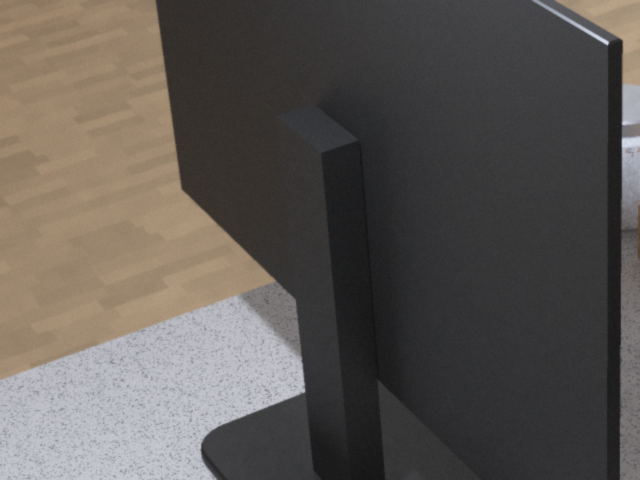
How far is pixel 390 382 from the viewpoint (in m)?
1.16

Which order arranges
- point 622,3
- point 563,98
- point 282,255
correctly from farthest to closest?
point 622,3 > point 282,255 > point 563,98

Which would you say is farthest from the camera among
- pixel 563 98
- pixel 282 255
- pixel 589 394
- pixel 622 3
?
pixel 622 3

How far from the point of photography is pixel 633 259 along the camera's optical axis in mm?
1465

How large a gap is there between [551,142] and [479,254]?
121 millimetres

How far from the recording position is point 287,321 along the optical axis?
143.0 centimetres

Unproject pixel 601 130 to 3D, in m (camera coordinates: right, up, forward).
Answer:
(0.127, 0.050, 0.849)

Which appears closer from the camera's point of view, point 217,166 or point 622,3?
point 217,166

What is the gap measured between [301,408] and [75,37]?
2695 millimetres

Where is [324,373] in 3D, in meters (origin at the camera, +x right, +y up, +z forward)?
(0.003, -0.084, 1.183)

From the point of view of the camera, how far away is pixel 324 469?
1240 millimetres

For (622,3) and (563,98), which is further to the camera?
(622,3)

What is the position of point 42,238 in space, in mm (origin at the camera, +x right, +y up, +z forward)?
(-478, 3, 3237)

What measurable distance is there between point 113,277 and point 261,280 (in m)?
0.25

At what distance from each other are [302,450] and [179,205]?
80.29 inches

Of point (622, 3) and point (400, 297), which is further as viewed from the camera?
point (622, 3)

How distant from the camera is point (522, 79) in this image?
89.8 centimetres

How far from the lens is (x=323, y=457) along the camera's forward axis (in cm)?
123.4

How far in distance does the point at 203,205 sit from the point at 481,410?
377 mm

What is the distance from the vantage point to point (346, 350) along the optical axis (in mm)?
1152

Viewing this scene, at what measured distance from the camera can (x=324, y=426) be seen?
121.4cm

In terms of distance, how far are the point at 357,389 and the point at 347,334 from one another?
43 millimetres

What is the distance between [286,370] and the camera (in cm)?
137.6
